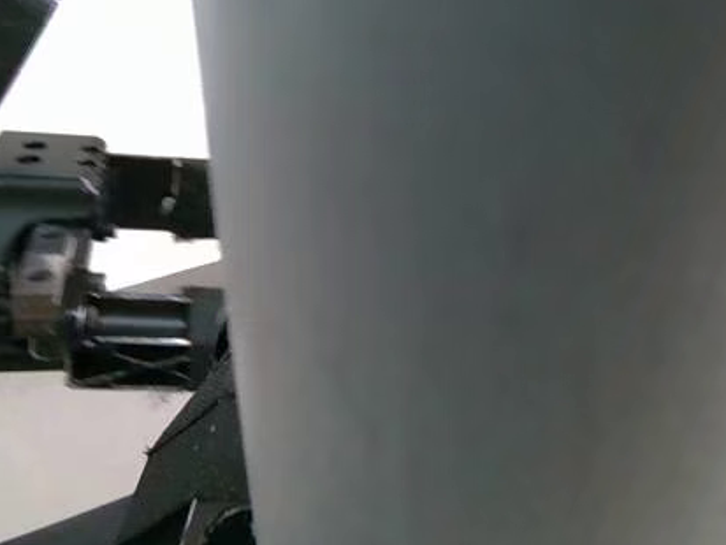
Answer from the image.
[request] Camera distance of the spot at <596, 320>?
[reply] 46 millimetres
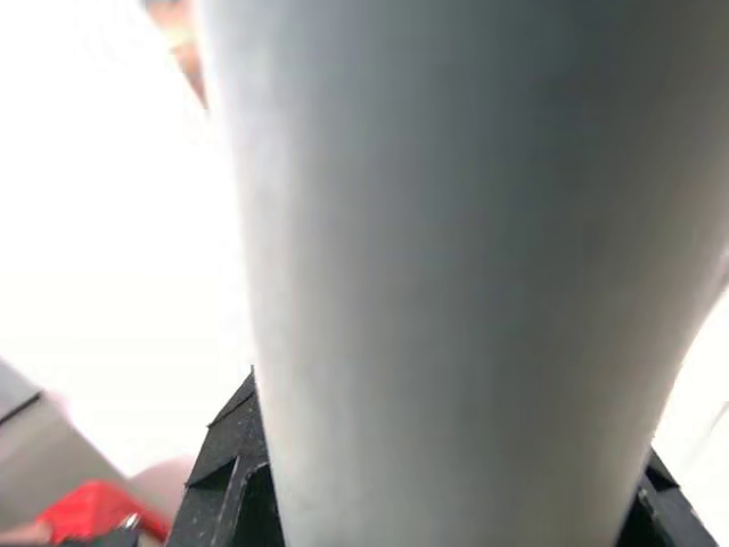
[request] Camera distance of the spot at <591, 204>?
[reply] 44 millimetres
